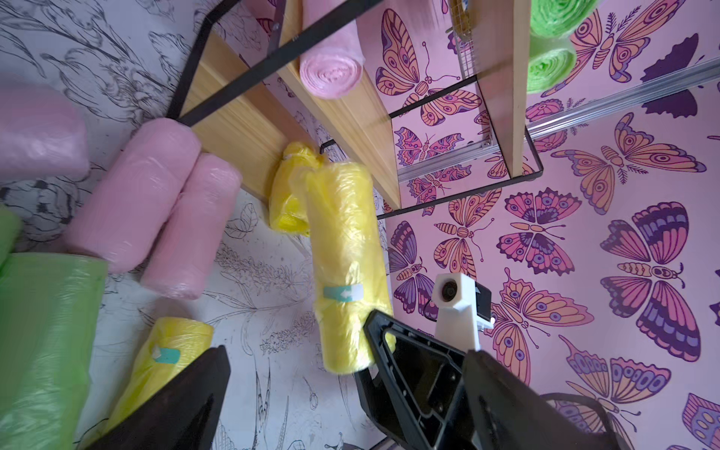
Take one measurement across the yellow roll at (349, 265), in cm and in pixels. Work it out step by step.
Actual size: about 5.1 cm
Edge pixels: (314, 272), (383, 260)
Apparent size = sqrt((383 - 314)^2 + (272 - 260)^2) = 70 px
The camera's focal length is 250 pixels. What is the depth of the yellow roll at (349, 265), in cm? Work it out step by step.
Depth = focal length * actual size / apparent size = 250 * 5.1 / 70 = 18.2 cm
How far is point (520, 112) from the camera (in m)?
0.25
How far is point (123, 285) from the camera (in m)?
0.22
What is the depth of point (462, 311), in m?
0.23
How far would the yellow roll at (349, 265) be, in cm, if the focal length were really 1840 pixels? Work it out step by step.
Depth = focal length * actual size / apparent size = 1840 * 5.1 / 70 = 134.1 cm
